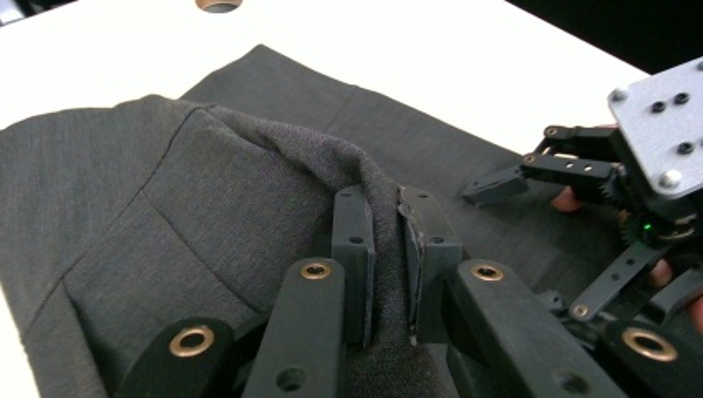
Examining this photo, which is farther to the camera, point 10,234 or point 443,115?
point 443,115

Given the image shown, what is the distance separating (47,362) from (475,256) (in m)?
0.25

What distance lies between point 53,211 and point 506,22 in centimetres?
43.7

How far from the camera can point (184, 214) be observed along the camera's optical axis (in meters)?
0.22

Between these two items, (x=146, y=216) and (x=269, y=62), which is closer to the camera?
(x=146, y=216)

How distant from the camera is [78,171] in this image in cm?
24.1

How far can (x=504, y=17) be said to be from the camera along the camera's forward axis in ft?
1.28

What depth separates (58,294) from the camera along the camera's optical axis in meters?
0.20

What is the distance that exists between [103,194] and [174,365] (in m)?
0.23

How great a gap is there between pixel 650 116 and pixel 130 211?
0.27m

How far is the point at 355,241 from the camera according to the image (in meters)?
0.08

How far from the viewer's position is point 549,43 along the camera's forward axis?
0.37 meters

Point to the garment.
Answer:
(272, 181)

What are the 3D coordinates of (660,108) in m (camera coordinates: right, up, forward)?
(0.119, 0.035, 0.137)

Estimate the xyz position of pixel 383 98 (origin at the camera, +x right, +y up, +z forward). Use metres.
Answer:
(0.027, 0.085, 0.303)

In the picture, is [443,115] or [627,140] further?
[443,115]

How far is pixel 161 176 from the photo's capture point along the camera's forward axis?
0.23 m

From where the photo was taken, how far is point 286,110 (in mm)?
292
